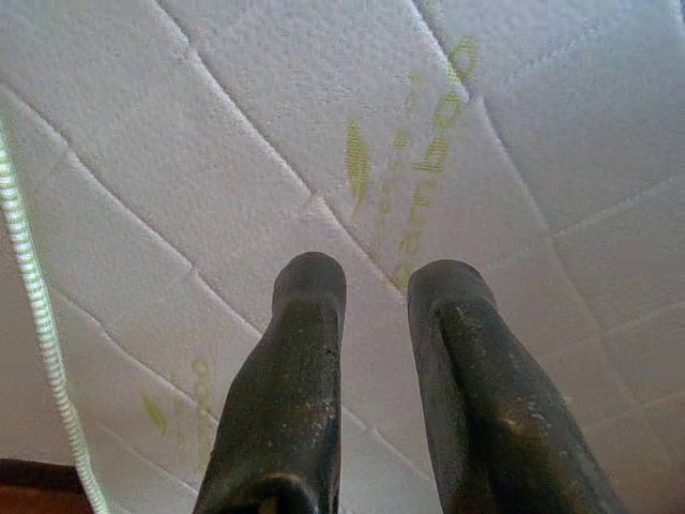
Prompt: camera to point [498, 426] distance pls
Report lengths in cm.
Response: Roughly 5.6 cm.

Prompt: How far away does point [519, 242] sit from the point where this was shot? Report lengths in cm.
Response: Estimated at 27.7 cm.

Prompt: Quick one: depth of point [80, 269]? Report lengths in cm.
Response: 30.1 cm from the camera.

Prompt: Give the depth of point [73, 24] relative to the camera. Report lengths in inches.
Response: Close to 8.4 in.

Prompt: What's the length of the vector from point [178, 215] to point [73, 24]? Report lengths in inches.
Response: I get 4.4 in.

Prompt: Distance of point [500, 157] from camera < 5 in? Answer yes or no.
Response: no

